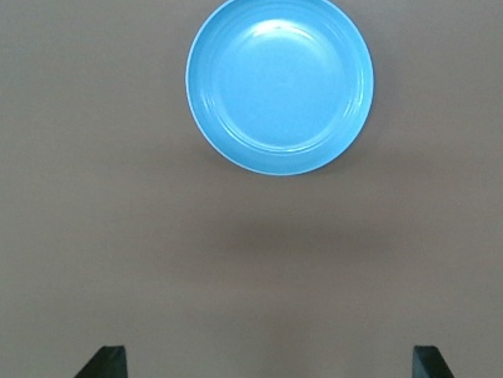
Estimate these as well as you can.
**How much further along its pointing direction must the tool tip go to reach the level of the blue plate @ column 279, row 66 in millimetres? Reply in plain English.**
372 mm in the pointing direction.

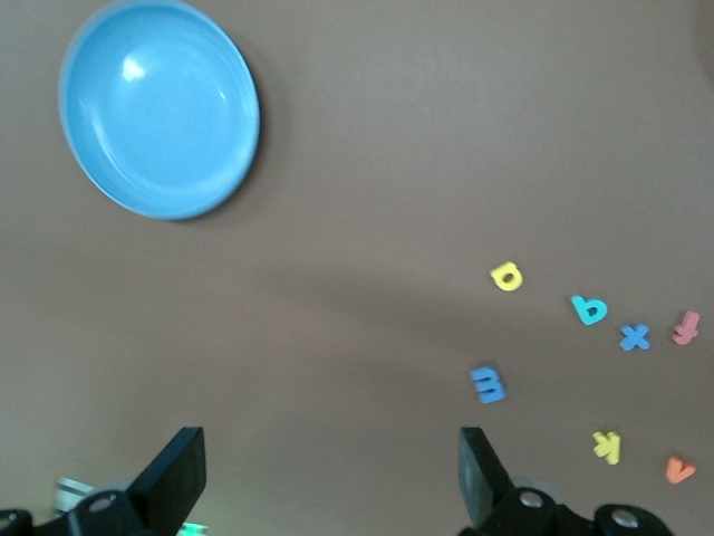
**How much further along its pointing direction must the tool tip go to reach the level of the blue plate @ column 160, row 111 in millimetres? Reply in plain English.**
279 mm in the pointing direction.

